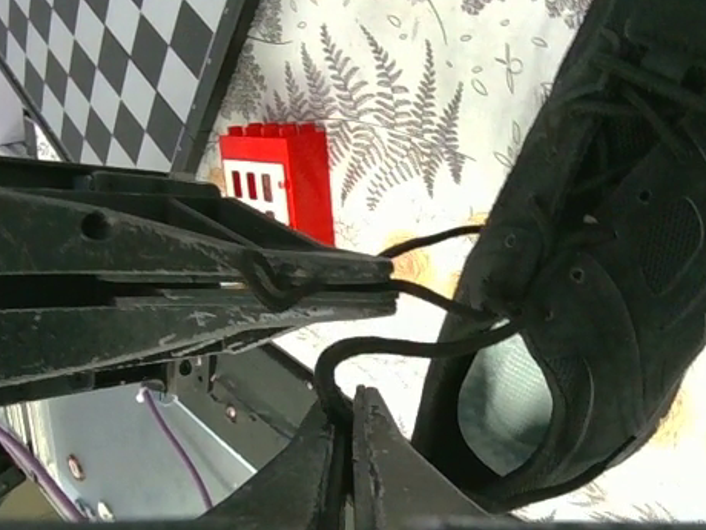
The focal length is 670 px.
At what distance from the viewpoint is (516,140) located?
315mm

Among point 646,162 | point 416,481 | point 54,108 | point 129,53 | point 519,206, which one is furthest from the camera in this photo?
point 54,108

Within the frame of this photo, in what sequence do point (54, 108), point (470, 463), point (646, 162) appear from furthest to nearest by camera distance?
point (54, 108) → point (470, 463) → point (646, 162)

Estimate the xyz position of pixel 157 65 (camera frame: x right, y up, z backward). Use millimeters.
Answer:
(-132, 134, -458)

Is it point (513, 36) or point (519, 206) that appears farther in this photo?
point (513, 36)

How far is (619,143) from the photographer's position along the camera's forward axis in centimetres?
20.7

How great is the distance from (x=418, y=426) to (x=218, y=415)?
0.332 metres

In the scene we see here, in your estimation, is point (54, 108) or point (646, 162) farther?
point (54, 108)

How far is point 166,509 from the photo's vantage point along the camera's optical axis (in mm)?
715

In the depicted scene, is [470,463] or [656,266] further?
[470,463]

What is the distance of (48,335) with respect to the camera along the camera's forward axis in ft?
0.572

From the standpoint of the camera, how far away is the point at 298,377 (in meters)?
0.480

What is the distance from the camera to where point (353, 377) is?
441mm

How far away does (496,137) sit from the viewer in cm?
32.2

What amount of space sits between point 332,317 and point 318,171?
0.222 meters

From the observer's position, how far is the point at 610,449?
24.6 centimetres

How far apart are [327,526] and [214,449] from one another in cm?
56.2

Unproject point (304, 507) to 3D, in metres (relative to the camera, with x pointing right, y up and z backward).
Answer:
(-0.006, -0.029, -0.076)

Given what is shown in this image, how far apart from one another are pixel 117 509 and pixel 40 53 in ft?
1.807

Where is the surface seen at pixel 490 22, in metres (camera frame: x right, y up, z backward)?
(0.062, 0.110, -0.309)

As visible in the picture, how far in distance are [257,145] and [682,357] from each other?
25.9 centimetres

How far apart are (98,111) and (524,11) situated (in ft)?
1.180

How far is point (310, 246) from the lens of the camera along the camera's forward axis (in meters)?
0.209
